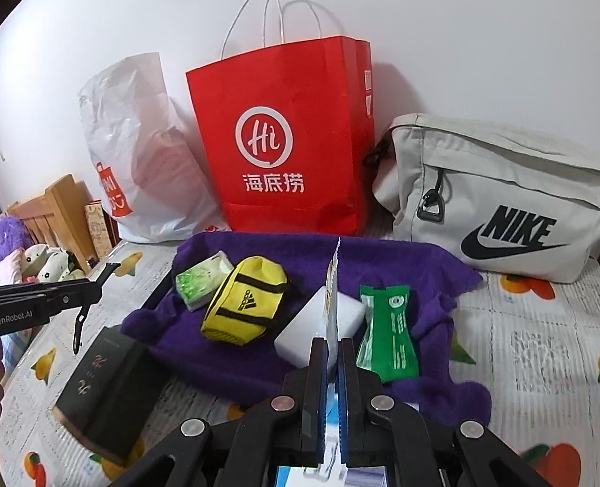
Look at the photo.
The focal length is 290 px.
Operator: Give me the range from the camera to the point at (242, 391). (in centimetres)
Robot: 21.0
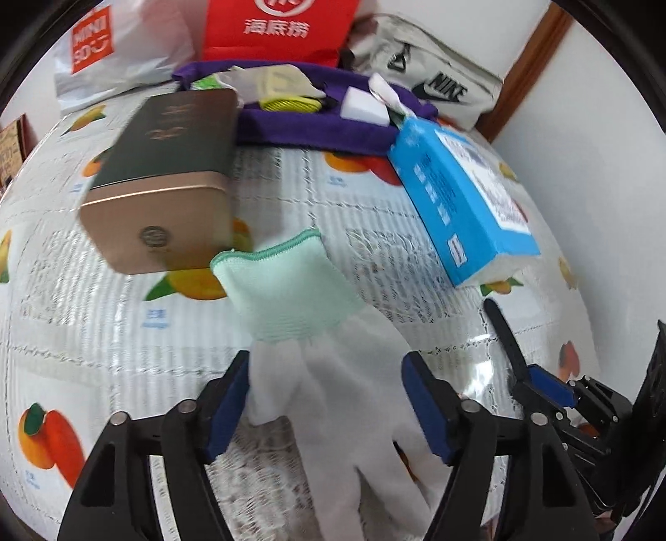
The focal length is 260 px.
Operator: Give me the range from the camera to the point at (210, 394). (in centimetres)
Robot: 7.9
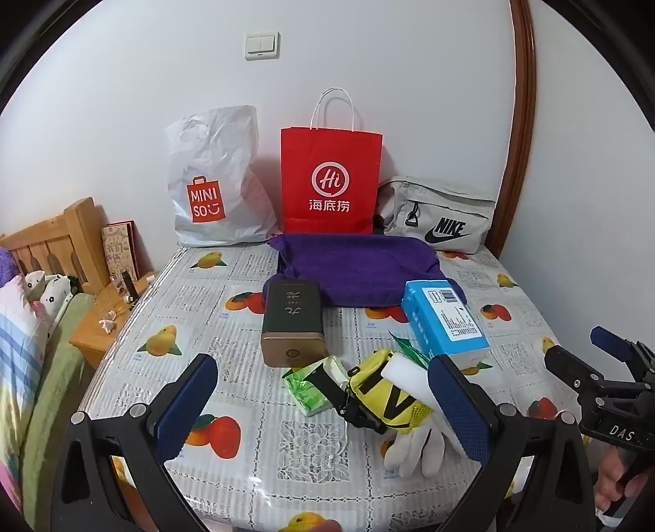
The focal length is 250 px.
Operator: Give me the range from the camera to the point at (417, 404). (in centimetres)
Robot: 25.1
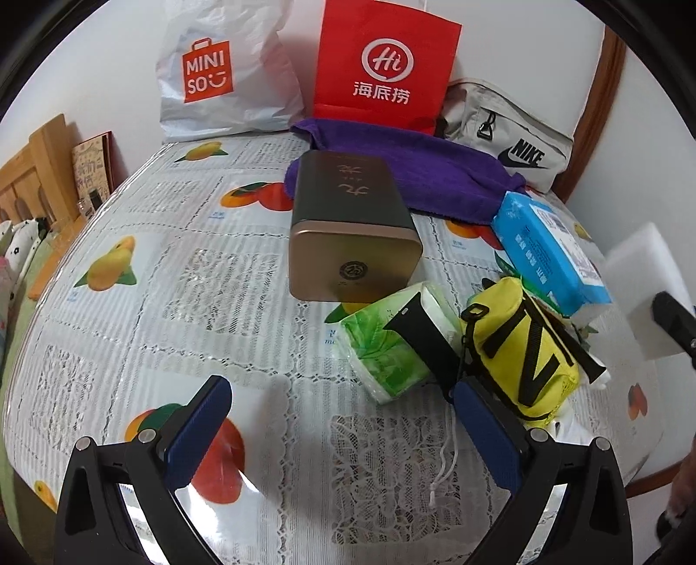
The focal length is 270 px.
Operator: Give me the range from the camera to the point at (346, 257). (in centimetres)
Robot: 15.7
